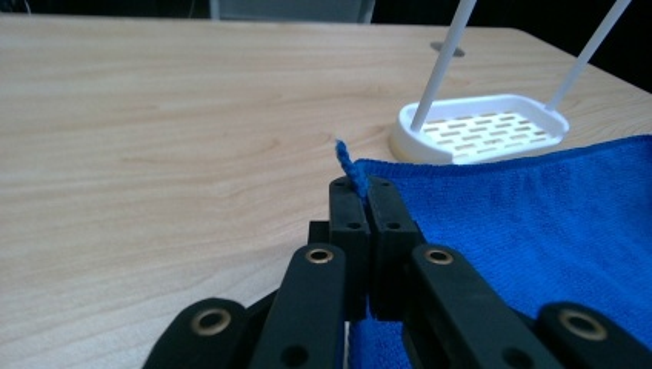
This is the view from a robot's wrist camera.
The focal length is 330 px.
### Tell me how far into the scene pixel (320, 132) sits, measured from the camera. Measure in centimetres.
roughly 26.1 cm

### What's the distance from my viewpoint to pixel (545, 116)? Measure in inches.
roughly 11.8 in

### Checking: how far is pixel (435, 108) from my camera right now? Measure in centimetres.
roughly 27.8 cm

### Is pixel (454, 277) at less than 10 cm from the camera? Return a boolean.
true

